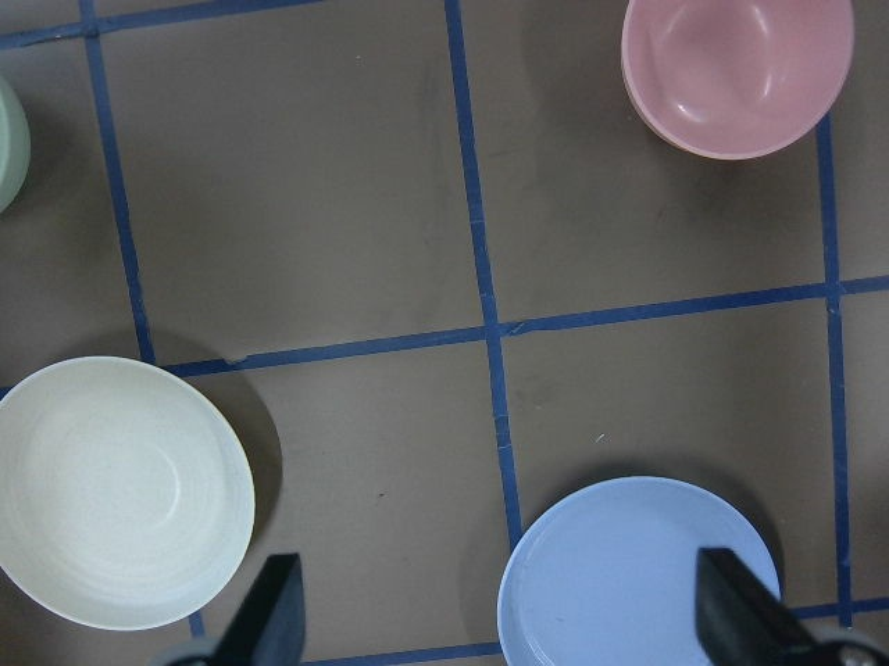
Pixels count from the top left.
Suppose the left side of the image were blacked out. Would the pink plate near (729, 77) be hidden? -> no
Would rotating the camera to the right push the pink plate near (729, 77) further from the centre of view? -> no
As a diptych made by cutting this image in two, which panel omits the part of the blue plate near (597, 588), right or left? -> left
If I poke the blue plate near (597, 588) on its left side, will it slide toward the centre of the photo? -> no
